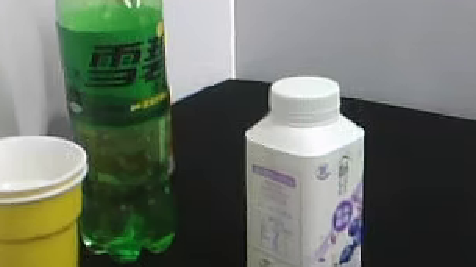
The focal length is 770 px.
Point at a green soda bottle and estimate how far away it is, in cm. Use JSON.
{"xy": [110, 3], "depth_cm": 43.5}
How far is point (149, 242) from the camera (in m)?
0.500
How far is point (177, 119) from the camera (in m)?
0.736
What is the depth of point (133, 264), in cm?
48.9
